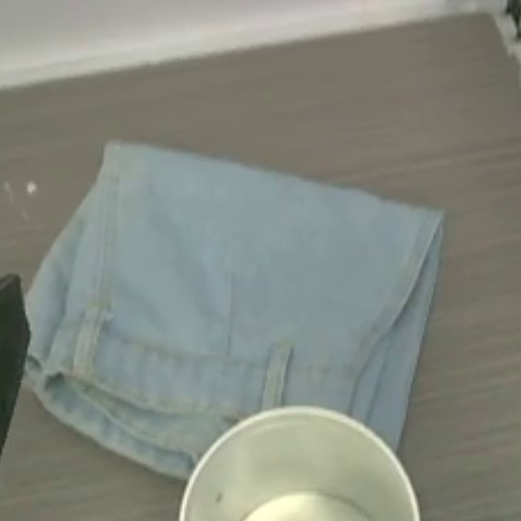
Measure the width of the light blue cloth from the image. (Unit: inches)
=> My estimate is 10.1 inches.
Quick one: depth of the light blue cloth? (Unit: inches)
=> Roughly 23.9 inches from the viewpoint.
